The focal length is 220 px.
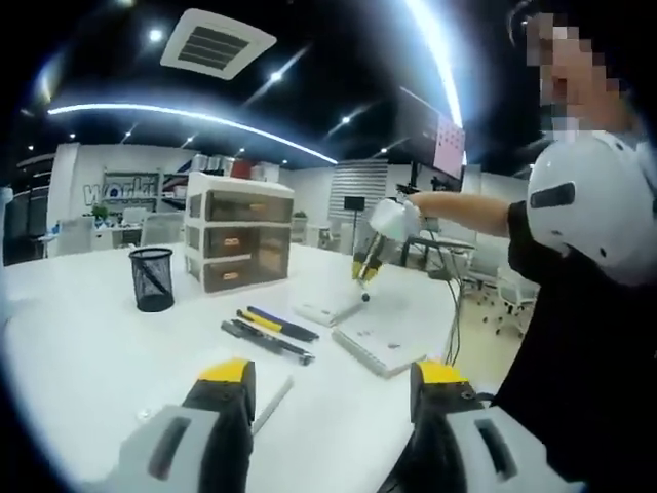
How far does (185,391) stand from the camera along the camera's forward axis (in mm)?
131

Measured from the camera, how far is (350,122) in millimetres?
3424

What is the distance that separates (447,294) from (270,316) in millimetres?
496

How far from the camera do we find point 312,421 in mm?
150

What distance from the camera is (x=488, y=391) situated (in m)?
0.35

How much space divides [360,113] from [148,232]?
350.8 cm

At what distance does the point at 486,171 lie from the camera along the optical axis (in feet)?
12.03

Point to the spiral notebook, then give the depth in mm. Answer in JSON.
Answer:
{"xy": [388, 341], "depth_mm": 283}

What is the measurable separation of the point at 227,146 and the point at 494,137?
19.126ft

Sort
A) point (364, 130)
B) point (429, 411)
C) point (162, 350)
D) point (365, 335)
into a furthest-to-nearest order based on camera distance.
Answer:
point (364, 130)
point (365, 335)
point (162, 350)
point (429, 411)

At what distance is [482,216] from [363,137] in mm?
4372

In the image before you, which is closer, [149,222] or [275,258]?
[275,258]

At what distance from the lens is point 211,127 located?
337.8 cm

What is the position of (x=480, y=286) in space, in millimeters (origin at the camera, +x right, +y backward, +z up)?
(2801, -3404, -473)

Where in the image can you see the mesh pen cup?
(152, 278)

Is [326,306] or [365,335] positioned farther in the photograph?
[326,306]

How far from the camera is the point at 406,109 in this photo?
773mm

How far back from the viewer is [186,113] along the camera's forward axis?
2.27 meters

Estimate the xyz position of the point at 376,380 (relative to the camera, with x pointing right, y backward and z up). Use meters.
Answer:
(0.048, -0.213, -0.133)
